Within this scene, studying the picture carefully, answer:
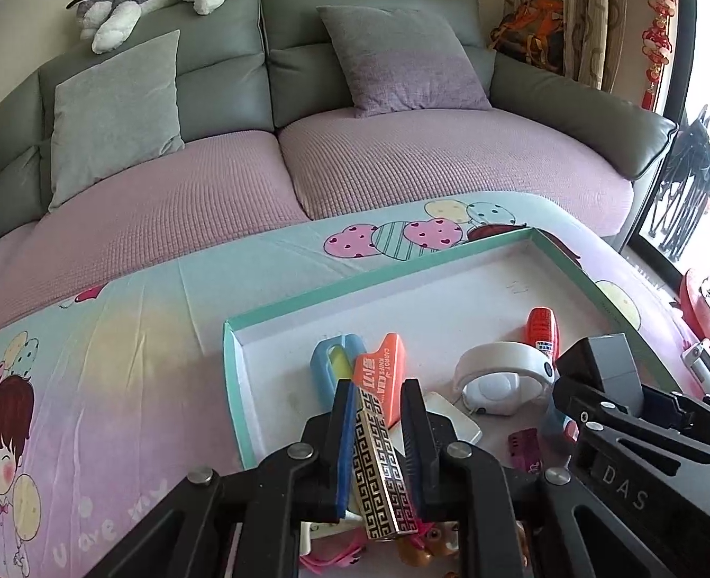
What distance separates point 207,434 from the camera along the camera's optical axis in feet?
0.629

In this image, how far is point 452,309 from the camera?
0.252 meters

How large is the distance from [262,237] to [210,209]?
0.136 metres

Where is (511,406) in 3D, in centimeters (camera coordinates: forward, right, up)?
(17.9, 9.9, -7.3)

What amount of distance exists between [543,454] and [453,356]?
0.095 meters

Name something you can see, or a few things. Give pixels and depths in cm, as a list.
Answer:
- orange plastic knife case (384, 375): 19.2 cm

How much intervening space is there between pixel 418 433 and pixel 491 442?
125 mm

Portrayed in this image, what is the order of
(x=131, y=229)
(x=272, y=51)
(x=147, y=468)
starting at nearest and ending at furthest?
(x=147, y=468) < (x=131, y=229) < (x=272, y=51)

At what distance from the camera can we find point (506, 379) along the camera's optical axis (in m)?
0.188

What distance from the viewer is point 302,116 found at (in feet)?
2.620

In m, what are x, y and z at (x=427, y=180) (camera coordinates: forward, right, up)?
(0.457, 0.106, 0.163)

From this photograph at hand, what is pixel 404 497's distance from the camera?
0.121 metres

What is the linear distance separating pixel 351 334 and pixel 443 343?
0.069 metres

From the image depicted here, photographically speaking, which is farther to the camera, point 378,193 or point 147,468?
point 378,193

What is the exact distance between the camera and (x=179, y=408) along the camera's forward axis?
20.5 centimetres

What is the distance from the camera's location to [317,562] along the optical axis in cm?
12.4

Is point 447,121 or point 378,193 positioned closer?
point 378,193

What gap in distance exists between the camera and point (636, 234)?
3.429ft
